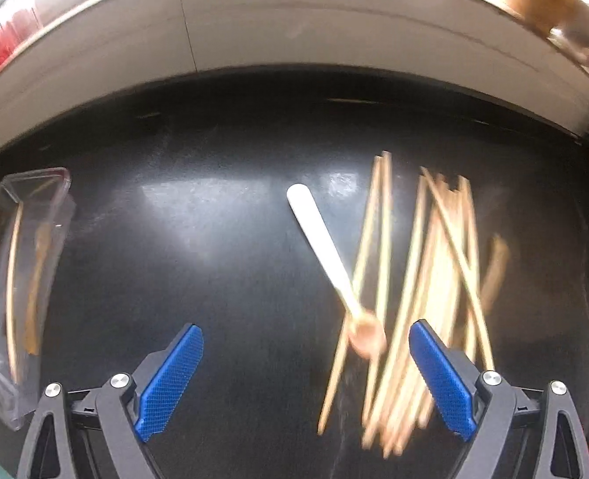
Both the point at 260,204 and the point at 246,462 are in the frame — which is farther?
the point at 260,204

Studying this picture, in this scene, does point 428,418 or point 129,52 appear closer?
point 428,418

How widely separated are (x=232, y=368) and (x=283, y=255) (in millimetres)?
96

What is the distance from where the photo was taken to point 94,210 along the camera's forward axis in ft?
0.76

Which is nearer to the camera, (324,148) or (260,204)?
(260,204)

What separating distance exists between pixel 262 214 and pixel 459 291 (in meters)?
0.18

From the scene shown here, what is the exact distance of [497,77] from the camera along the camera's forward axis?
23.8 centimetres

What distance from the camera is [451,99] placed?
0.916 ft

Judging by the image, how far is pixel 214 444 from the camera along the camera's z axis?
0.505 feet

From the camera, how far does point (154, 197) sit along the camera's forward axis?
237 mm

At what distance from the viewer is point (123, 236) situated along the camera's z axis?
0.723 ft

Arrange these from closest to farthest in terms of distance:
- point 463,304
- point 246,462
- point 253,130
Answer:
point 246,462 → point 463,304 → point 253,130

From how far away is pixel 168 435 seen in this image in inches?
6.05

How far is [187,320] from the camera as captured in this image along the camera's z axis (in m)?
0.19

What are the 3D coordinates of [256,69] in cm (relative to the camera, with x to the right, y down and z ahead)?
(-4.4, -19.2, 26.1)

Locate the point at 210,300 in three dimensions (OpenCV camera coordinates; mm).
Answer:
(-65, 46, 200)

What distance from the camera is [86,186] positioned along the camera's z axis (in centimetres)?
24.5

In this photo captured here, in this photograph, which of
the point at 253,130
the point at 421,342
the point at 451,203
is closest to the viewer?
the point at 421,342

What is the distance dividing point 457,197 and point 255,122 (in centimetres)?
22.9

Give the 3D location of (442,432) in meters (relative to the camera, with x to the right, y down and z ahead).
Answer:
(0.121, 0.157, 0.155)

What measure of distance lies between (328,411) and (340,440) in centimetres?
2.6

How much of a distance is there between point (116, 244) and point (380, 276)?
0.24 metres
